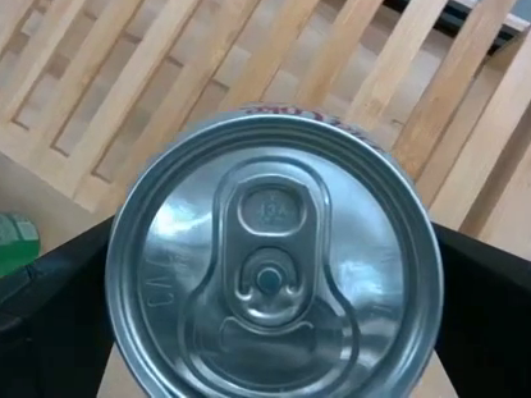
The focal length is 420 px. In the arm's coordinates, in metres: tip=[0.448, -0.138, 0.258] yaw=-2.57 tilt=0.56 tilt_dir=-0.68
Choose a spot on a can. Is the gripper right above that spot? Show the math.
Can: pixel (273, 278)
Where the gripper would land: (275, 234)
Error right in the picture ≈ 0.004 m
Error up in the picture ≈ -0.006 m
Picture right, in the arm's axes = (cos(yaw), sin(yaw)) = (cos(-2.57), sin(-2.57)) = (-0.841, -0.541)
Picture up, in the arm's axes = (-sin(yaw), cos(yaw)) = (0.541, -0.841)
Move = error right * picture right + error up * picture up = 0.004 * (-0.841, -0.541) + (-0.006) * (0.541, -0.841) = (-0.007, 0.003) m
Goal = tip + move = (0.448, -0.138) + (-0.007, 0.003) = (0.441, -0.135) m
Distance to move = sqrt((-0.007)^2 + 0.003^2) = 0.008 m
Lined up (within 0.02 m)? 0.008 < 0.02, so yes
